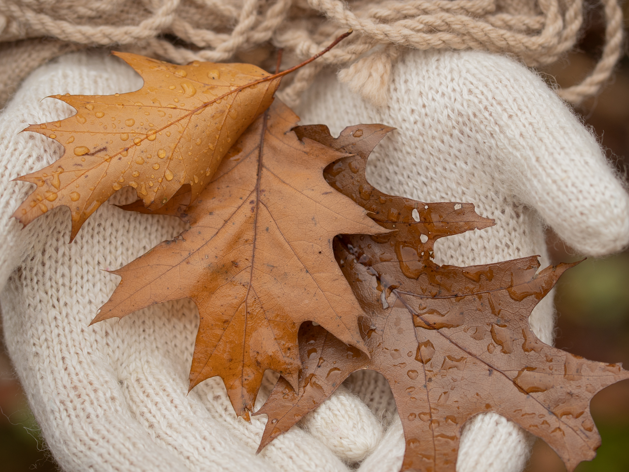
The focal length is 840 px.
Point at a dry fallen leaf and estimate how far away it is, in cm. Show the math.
Pixel: (443, 333)
Endpoints: (302, 131), (582, 460)
Apparent size = √((582 − 302)² + (460 − 131)²) = 432 px
True size ≈ 12.6 cm
Depth = focal length × true size ÷ apparent size = 840 × 12.6 ÷ 432 = 24.5 cm
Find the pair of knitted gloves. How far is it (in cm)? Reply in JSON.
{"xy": [148, 351], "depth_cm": 25.5}
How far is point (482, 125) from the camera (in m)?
0.246
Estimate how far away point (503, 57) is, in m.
0.255
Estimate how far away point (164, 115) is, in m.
0.234
